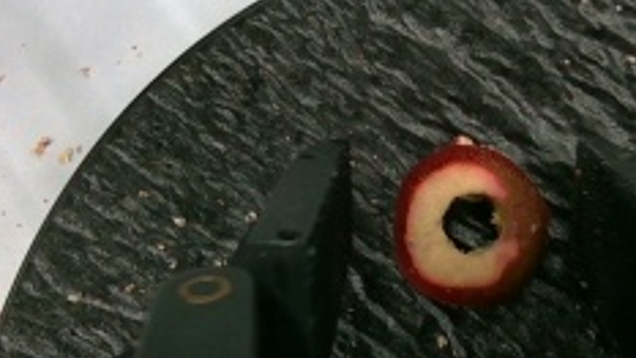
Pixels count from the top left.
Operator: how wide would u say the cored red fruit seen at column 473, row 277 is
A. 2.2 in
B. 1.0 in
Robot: B.
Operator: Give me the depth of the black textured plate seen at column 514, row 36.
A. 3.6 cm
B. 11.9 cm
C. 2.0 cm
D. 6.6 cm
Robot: B.
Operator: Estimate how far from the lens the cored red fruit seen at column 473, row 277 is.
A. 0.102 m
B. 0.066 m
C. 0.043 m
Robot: A.
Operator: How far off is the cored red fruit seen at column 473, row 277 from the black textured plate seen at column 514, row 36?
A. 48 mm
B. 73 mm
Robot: A.
